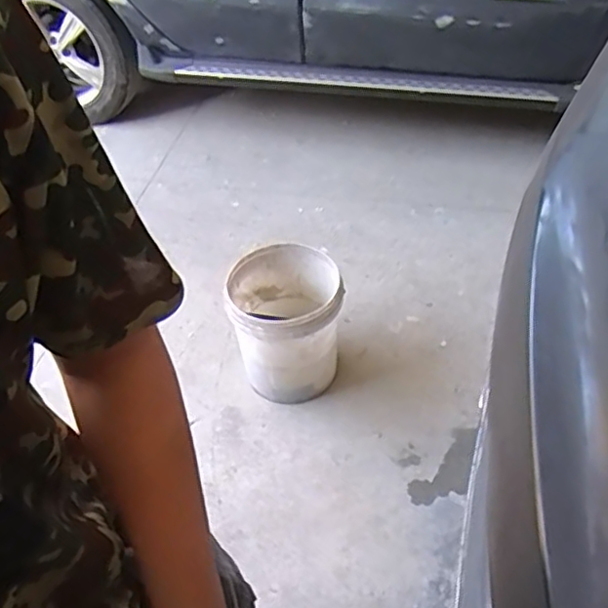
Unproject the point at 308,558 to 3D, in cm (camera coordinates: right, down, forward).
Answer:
(1.1, 56.4, 133.1)

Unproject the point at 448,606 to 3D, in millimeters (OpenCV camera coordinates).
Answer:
(299, 627, 1252)

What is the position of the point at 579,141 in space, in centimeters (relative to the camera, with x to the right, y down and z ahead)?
(30.0, -17.6, 67.5)

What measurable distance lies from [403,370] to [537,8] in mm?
1187

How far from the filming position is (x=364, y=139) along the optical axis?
7.810ft

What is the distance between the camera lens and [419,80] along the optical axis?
2.12 meters

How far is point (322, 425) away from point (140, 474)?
3.803 ft

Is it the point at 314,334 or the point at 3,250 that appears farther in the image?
the point at 314,334

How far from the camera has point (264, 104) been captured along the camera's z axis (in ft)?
8.30

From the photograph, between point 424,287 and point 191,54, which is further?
point 191,54

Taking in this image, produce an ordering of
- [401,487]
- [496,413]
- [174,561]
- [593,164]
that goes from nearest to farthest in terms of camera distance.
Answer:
[174,561] → [496,413] → [593,164] → [401,487]

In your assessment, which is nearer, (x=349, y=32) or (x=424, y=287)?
(x=424, y=287)

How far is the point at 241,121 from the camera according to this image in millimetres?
2508

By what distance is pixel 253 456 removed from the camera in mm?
1510

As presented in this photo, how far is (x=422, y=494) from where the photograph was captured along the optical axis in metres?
1.42

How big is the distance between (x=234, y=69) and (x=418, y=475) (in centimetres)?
162.1

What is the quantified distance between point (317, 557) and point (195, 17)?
6.111 ft

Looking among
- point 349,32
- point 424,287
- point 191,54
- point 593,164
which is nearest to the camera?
point 593,164

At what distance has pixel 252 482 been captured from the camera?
1461 mm

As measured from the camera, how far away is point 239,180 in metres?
2.28

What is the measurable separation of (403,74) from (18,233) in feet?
6.68

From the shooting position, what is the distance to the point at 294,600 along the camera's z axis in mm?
1269

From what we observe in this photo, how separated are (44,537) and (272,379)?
4.012 feet
